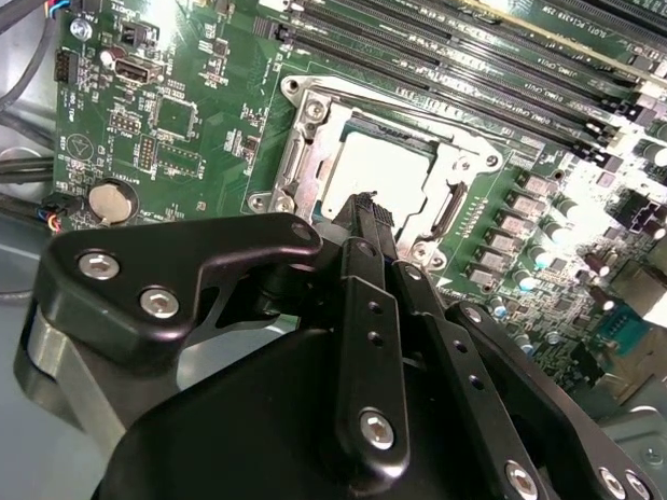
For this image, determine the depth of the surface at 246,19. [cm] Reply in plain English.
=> The surface at 246,19 sits about 16.6cm away.
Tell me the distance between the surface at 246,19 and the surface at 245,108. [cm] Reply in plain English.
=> Somewhere around 3.4cm.
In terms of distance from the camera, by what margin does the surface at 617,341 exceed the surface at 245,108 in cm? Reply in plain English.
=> 4.5cm more distance.
